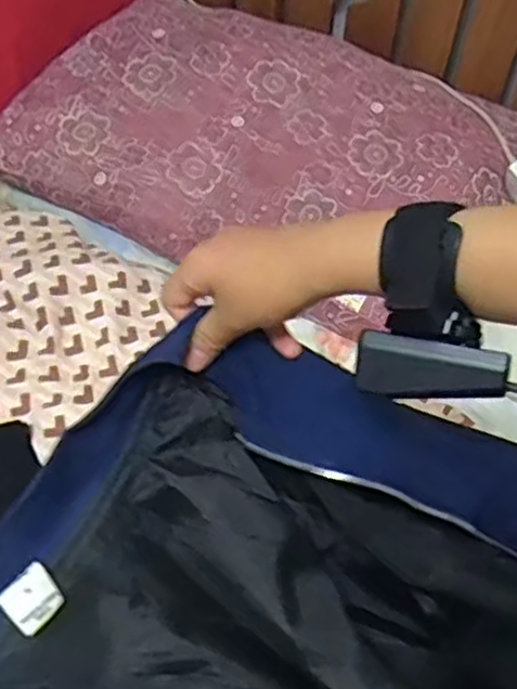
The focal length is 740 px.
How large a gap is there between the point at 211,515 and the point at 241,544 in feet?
0.07

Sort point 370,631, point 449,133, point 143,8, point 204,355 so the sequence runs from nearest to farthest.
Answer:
point 204,355, point 370,631, point 449,133, point 143,8

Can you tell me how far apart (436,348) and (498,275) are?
0.144ft

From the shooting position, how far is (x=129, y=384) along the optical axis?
1.333 ft

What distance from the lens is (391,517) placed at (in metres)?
0.44

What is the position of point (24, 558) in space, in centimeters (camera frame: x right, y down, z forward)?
(-11.5, 10.6, 36.9)

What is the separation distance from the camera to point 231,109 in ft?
2.93

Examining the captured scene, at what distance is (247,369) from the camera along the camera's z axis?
0.41 m

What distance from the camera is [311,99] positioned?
2.903 ft

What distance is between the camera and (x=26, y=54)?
1018 millimetres

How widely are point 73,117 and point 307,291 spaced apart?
0.66 metres

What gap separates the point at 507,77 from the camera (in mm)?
968

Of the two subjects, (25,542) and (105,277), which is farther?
(105,277)

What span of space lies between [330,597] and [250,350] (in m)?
0.14

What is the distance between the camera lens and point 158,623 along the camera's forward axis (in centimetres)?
38.4

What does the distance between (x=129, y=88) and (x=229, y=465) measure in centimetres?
65.2

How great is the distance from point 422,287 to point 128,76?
2.390 feet

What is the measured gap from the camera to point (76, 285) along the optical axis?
0.75 metres

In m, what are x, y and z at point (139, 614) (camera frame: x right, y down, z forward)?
(-0.061, 0.139, 0.381)

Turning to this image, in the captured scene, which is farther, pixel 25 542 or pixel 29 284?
pixel 29 284

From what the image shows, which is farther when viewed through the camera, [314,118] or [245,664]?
[314,118]

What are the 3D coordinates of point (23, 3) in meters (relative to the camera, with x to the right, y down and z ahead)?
(-0.318, -0.462, 1.032)

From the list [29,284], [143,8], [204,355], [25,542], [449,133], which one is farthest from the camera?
[143,8]
